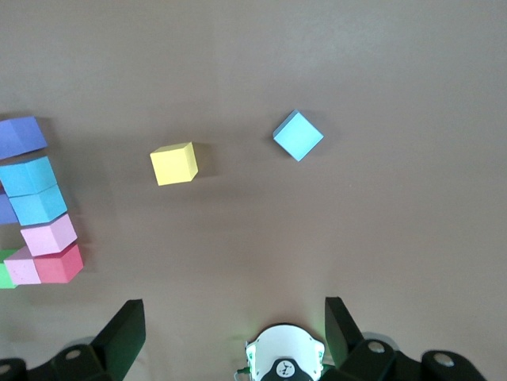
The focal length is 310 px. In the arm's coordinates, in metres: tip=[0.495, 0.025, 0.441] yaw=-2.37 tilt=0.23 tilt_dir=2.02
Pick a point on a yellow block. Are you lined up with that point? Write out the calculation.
Yellow block: at (175, 164)
Going straight down, the gripper lands at: (264, 145)
Gap right in the picture ≈ -0.155 m
Gap up in the picture ≈ -0.021 m
Picture right, in the arm's axes = (cos(yaw), sin(yaw)) = (cos(-2.37), sin(-2.37)) = (-0.717, -0.697)
Picture up, in the arm's axes = (-sin(yaw), cos(yaw)) = (0.697, -0.717)
Move = gap right × picture right + gap up × picture up = -0.155 × (-0.717, -0.697) + (-0.021) × (0.697, -0.717) = (0.096, 0.123) m
Target = tip + move = (0.495, 0.025) + (0.096, 0.123) = (0.591, 0.148) m
Distance to move = √(0.096² + 0.123²) = 0.156 m
Lined up (within 0.02 m)? 0.156 ≥ 0.02, so no
